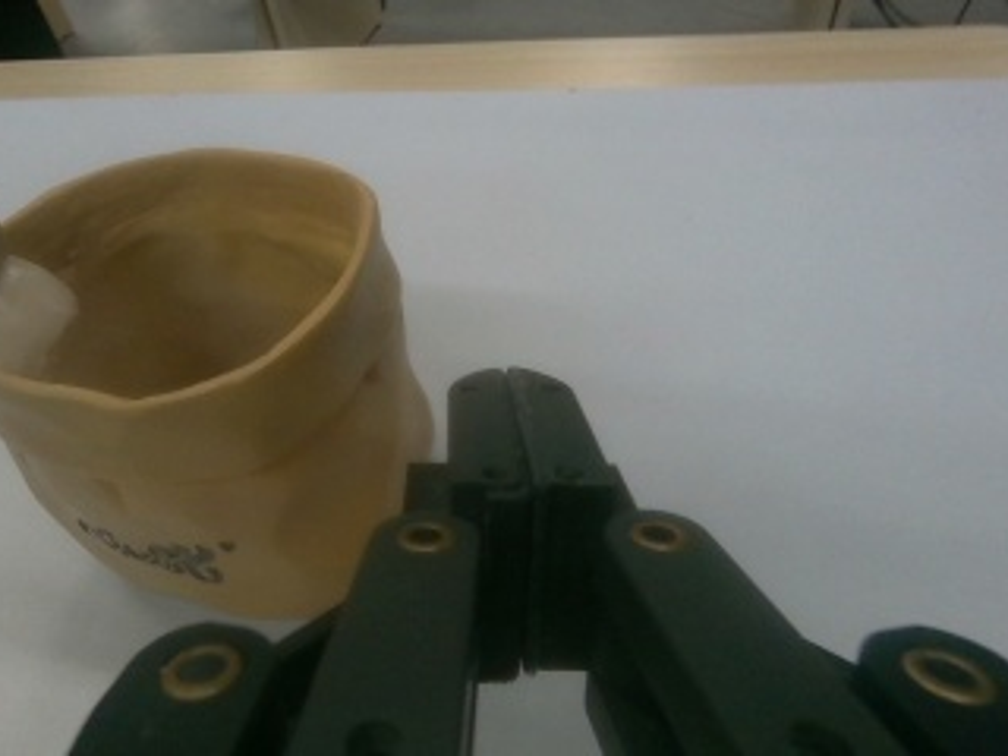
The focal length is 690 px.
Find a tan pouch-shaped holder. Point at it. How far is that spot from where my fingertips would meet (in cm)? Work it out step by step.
Where the fingertips would meet: at (497, 418), depth ~ 11.2 cm
Tan pouch-shaped holder: at (215, 433), depth ~ 10.3 cm
Forward = object depth - fingertip depth = 10.3 - 11.2 = -0.9 cm
Right of the fingertips ~ -4.3 cm
Down from the fingertips ~ 0.2 cm
Distance = sqrt(forward**2 + right**2 + down**2) = sqrt((-0.9)**2 + (-4.3)**2 + 0.2**2) = 4.4 cm
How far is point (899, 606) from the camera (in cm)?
13.7
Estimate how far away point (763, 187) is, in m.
0.234
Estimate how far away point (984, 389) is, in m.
0.168
